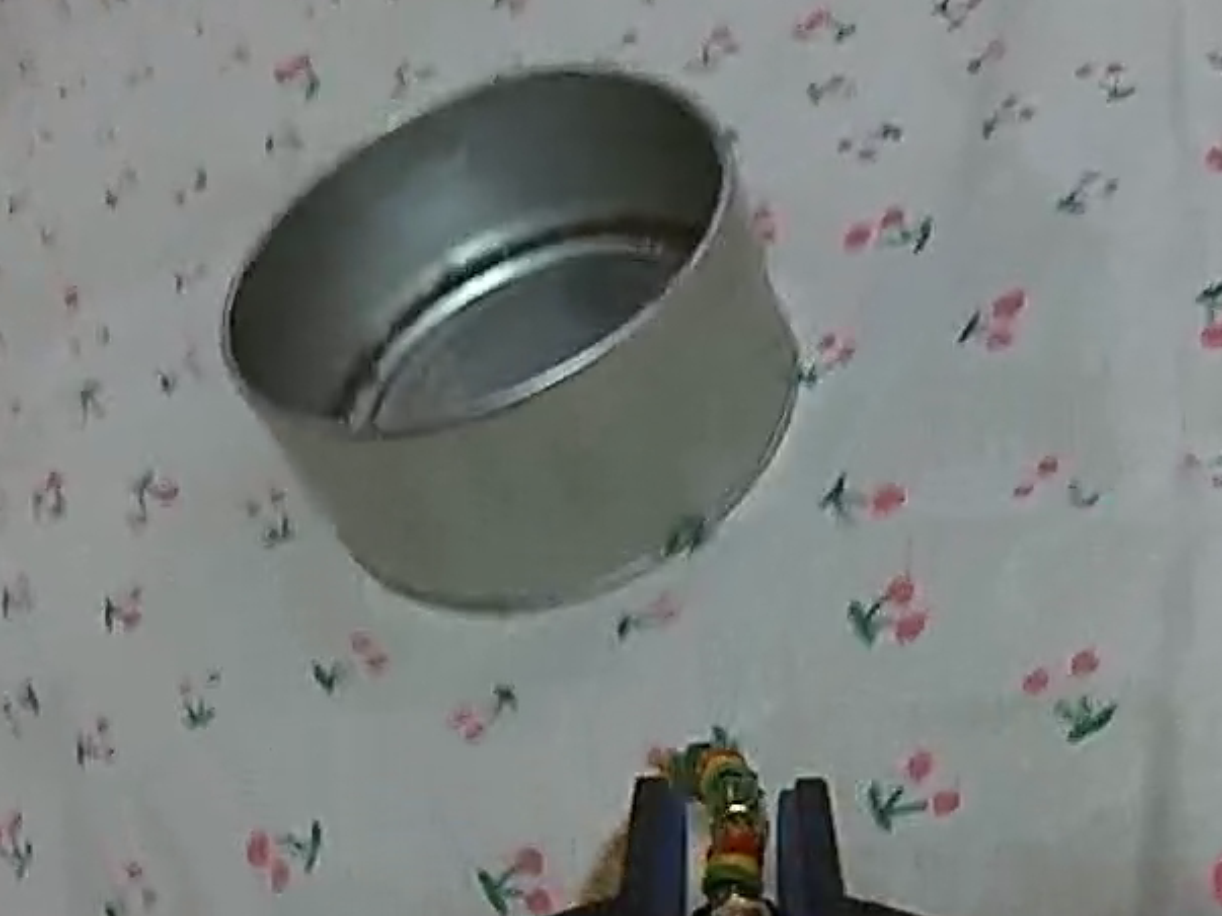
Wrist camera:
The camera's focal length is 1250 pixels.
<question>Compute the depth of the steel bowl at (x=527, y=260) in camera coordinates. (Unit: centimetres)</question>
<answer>25.9 centimetres</answer>
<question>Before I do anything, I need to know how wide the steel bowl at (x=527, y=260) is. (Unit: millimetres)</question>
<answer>86 millimetres</answer>
